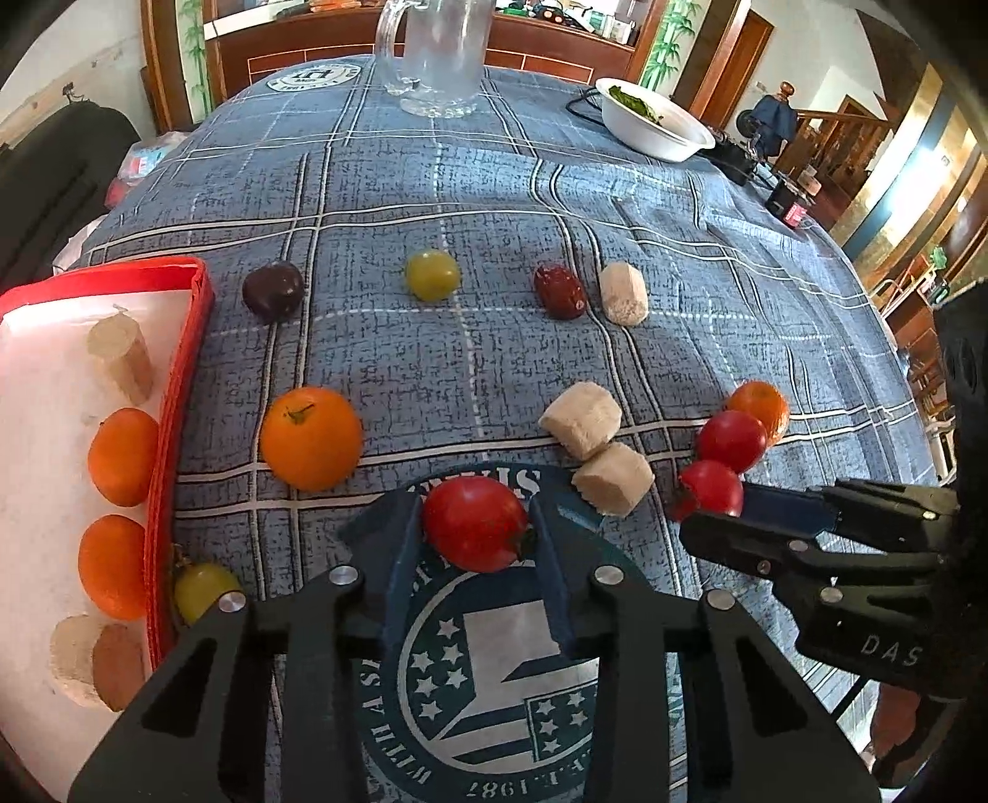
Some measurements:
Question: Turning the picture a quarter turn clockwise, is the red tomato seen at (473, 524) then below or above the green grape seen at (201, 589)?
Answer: below

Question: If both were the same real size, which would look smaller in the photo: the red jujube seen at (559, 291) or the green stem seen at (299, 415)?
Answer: the red jujube

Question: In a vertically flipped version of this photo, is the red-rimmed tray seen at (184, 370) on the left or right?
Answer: left

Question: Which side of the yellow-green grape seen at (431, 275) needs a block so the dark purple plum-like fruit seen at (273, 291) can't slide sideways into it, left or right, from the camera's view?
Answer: left

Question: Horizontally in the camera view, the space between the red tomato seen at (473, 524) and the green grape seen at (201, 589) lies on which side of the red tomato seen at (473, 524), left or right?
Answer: left

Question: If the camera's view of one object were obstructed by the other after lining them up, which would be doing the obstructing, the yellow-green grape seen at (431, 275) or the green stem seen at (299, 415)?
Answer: the green stem

